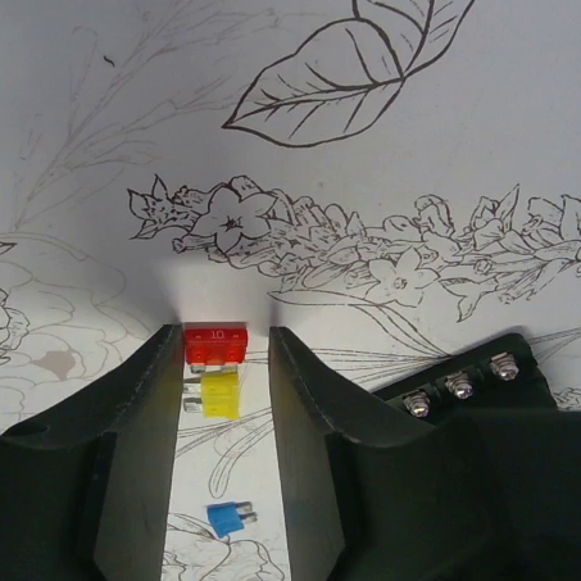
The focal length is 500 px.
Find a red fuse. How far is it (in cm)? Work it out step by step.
Location: (212, 344)
Edge pixels: (185, 345), (246, 345)
Apparent size = 246 − 185 = 61 px
Physical size ≈ 1.9 cm
Depth = focal length × physical size / apparent size = 500 × 1.9 / 61 = 15.6 cm
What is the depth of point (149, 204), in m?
0.12
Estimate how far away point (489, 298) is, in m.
0.15
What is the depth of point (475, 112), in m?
0.12
